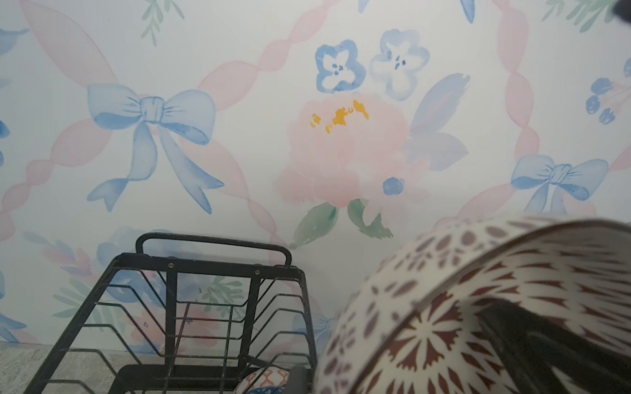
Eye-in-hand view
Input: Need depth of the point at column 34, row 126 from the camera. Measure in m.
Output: 0.38 m.
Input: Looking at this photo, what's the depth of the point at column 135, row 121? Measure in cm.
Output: 39 cm.
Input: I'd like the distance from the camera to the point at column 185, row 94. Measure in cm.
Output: 38 cm.
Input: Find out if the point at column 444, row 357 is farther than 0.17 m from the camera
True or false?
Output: False.
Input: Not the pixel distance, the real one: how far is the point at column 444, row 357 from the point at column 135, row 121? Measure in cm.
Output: 40 cm.
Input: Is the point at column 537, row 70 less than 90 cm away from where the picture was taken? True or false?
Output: True.
